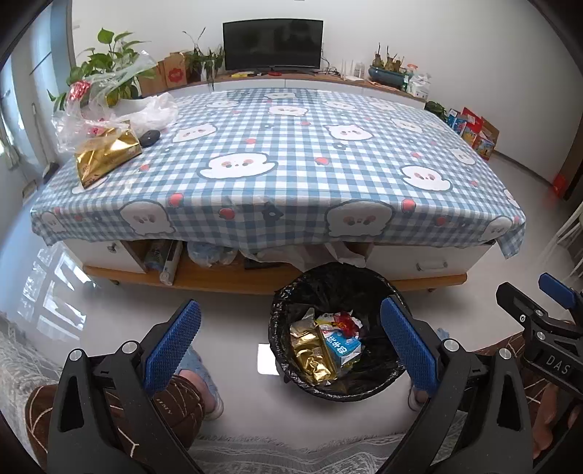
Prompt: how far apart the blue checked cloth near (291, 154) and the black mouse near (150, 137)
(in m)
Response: 0.323 metres

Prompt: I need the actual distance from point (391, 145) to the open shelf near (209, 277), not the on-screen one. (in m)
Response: 0.536 metres

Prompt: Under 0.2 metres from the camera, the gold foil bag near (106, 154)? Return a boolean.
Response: false

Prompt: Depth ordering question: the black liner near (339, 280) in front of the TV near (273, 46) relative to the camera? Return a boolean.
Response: true

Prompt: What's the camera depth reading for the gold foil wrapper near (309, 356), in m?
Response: 0.485 metres

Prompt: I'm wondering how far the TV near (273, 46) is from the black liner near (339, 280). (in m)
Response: 1.685 metres

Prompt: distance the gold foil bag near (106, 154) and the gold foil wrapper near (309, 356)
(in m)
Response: 0.638 metres

